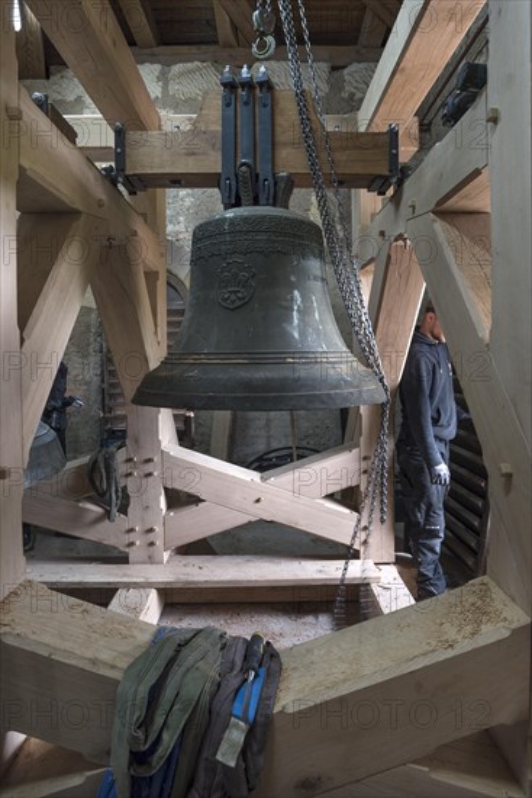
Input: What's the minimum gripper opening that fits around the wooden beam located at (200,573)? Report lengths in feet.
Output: My estimate is 0.5 feet.
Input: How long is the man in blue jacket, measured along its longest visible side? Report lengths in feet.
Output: Around 6.0 feet long.
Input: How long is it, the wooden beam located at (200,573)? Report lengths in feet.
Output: I'd put the wooden beam located at (200,573) at 6.0 feet.
